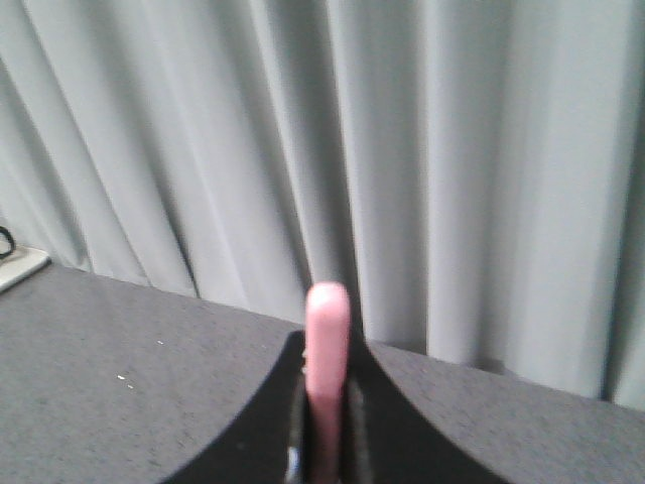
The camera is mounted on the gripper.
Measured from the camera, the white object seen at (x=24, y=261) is 36 inches away.
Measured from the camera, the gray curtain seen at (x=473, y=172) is 19 inches away.
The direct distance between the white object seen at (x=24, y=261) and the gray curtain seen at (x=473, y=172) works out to 32 inches.
